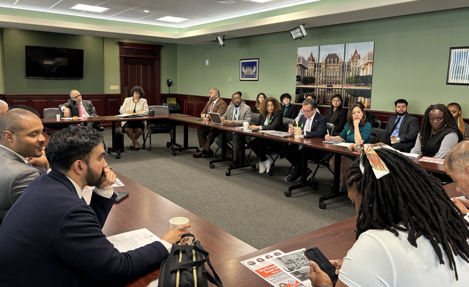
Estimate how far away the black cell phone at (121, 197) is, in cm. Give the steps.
Edge pixels: (116, 194), (129, 194)
Physical span parallel to the image plane ≈ 8.2 cm
Span in the image = 129 - 116 = 13 px
Focal length ≈ 360 px
Depth = focal length · physical span / span in the image = 360 · 8.2 / 13 = 227.1 cm
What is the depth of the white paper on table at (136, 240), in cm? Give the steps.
Edge pixels: (107, 237), (160, 239)
Physical span parallel to the image plane ≈ 25.2 cm
Span in the image = √((160 - 107)² + (239 - 237)²) = 53 px
Depth = focal length · physical span / span in the image = 360 · 25.2 / 53 = 171.2 cm
